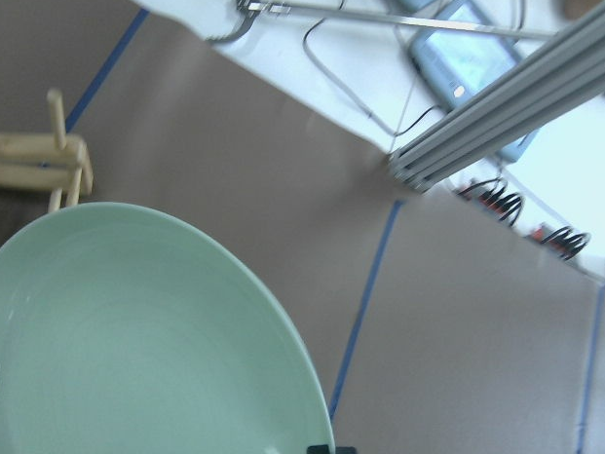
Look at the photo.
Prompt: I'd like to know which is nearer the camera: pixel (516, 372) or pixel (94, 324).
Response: pixel (94, 324)

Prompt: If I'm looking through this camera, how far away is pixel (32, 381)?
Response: 204 mm

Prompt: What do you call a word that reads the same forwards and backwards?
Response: A palindrome

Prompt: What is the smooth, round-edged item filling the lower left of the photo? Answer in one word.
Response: Plate

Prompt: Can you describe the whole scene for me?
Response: A pale green plate is seen close up in the lower left, with part of a light wooden rack beside it. Behind them is a grey-brown surface with strips of blue tape. Metal framing, coiled dark cables and a blue-grey device with a screen are blurry in the background.

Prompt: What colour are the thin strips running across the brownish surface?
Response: The thin strips are blue.

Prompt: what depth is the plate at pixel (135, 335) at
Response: 197 mm

